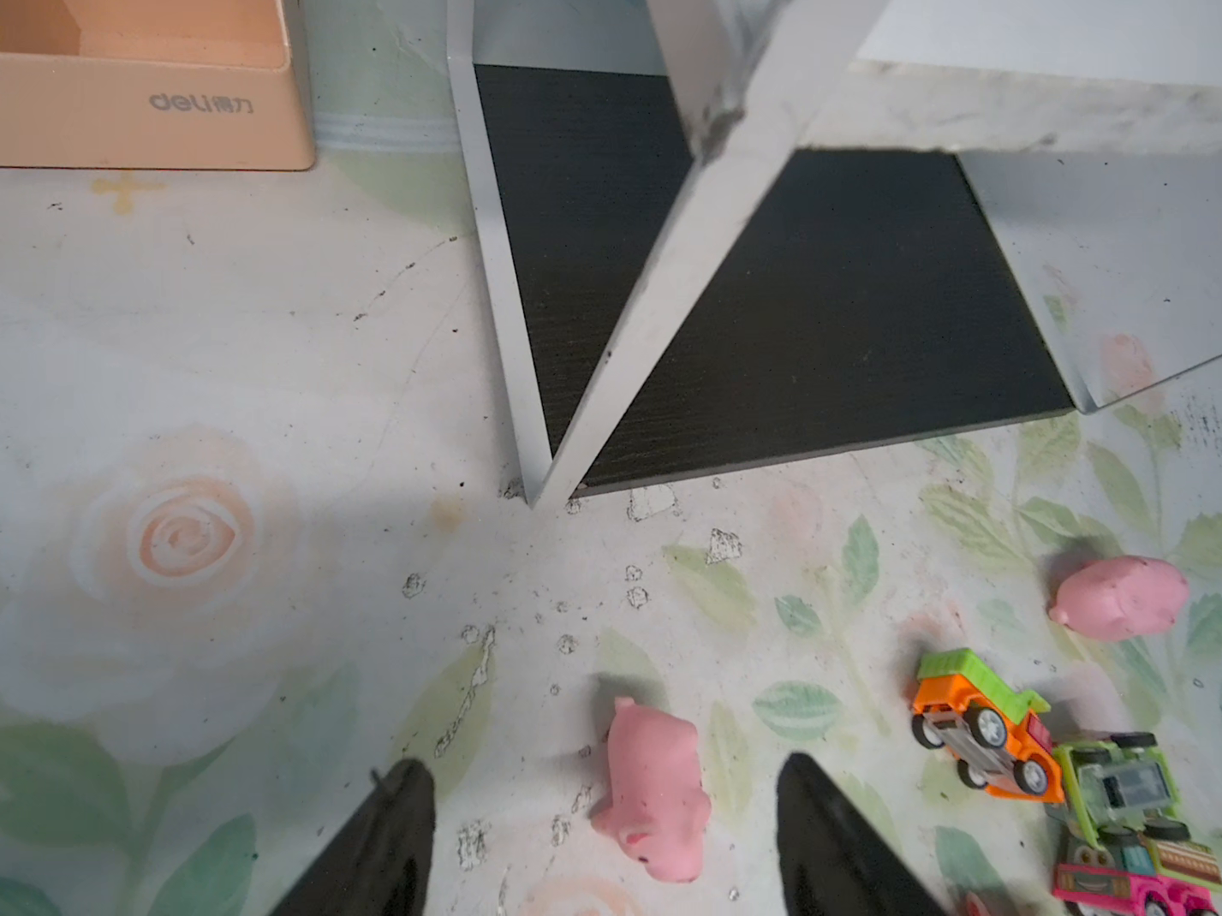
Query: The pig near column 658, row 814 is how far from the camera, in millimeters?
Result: roughly 169 millimeters
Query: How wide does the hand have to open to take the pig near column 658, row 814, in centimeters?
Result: roughly 3.1 centimeters
